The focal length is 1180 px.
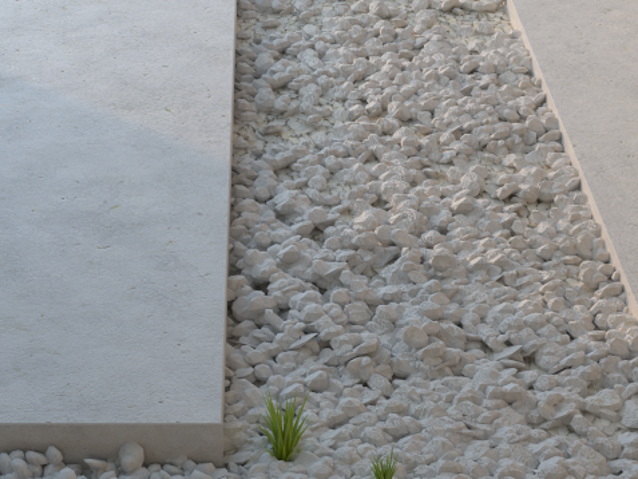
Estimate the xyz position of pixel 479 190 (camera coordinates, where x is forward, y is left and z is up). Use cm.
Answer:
(287, -38, 11)

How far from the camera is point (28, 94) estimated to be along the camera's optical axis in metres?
3.02

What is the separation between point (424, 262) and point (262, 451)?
2.29 feet

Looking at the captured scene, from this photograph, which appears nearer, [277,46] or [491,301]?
[491,301]

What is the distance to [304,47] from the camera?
3482 millimetres

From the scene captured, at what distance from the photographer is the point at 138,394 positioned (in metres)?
2.07

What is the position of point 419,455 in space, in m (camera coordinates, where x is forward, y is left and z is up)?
(2.08, -0.18, -0.38)

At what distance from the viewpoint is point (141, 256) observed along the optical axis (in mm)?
2435

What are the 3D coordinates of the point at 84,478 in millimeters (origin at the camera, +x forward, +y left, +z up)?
(2010, 408, -415)

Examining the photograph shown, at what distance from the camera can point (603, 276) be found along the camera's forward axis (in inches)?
100

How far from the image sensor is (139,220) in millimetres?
2548

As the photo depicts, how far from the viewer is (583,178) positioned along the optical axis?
9.39 feet

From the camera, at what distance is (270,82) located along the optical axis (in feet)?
10.8

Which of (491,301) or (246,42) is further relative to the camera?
(246,42)

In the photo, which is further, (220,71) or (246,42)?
(246,42)

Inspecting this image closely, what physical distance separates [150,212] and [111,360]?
1.68 ft

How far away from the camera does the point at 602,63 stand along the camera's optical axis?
337cm

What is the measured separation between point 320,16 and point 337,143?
84cm

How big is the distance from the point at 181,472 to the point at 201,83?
1331 mm

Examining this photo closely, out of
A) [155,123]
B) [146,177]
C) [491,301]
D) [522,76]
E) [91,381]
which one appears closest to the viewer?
[91,381]

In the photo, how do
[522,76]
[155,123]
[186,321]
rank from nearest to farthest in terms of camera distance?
[186,321] < [155,123] < [522,76]

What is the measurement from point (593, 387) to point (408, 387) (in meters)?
0.37

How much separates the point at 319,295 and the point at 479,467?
567 mm
